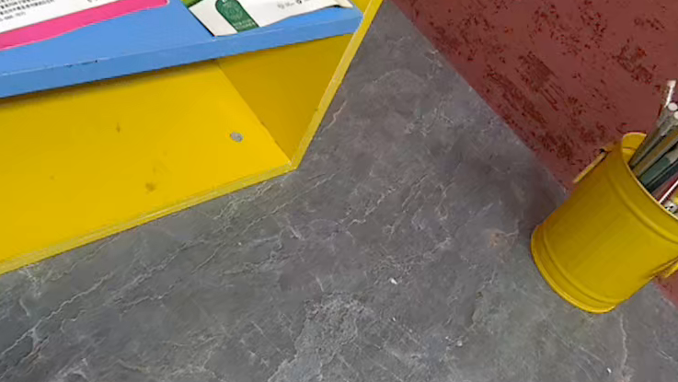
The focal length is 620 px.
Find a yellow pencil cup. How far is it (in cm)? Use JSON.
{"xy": [610, 242], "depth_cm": 48.9}
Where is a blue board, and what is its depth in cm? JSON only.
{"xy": [125, 39], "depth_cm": 29.9}
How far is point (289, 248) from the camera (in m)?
0.452
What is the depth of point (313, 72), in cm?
44.2
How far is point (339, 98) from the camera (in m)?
0.580
